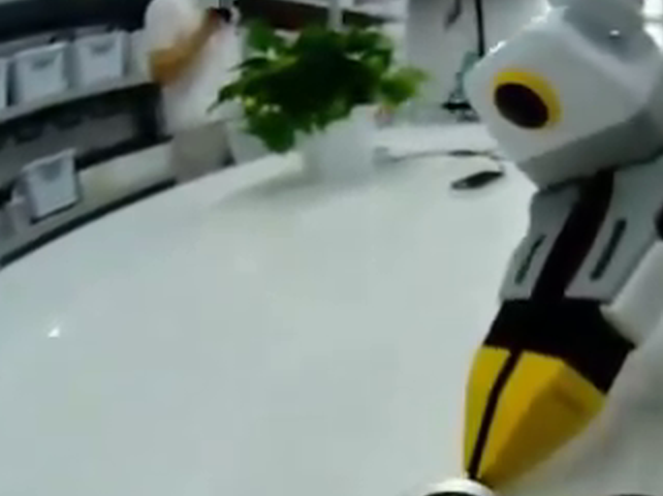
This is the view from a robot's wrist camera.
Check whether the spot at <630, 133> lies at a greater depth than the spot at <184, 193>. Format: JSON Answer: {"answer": false}
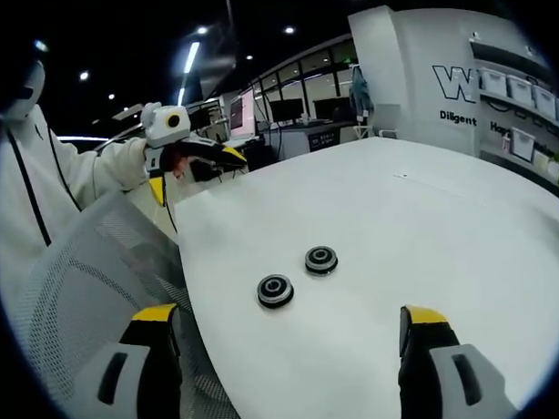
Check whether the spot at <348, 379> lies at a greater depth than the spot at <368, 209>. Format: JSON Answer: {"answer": false}
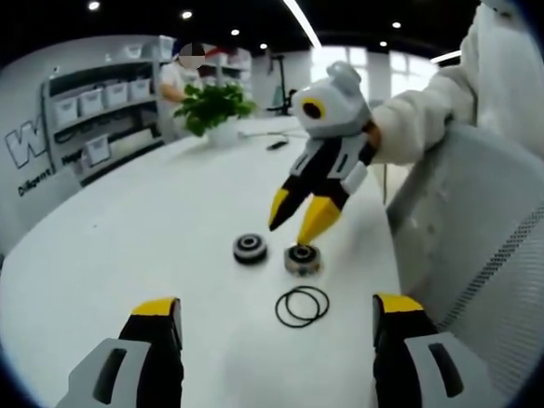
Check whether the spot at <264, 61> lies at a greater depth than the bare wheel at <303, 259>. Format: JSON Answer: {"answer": true}
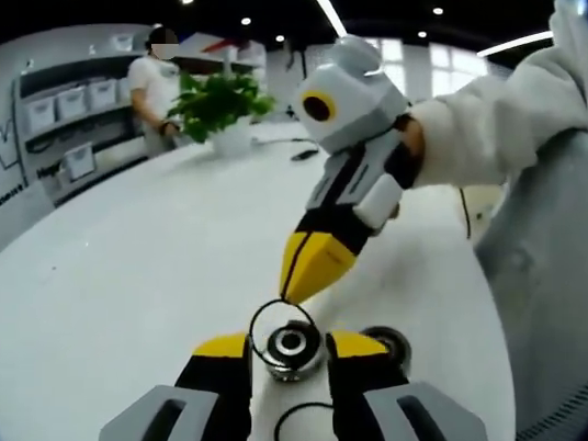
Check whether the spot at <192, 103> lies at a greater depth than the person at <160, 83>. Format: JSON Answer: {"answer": false}
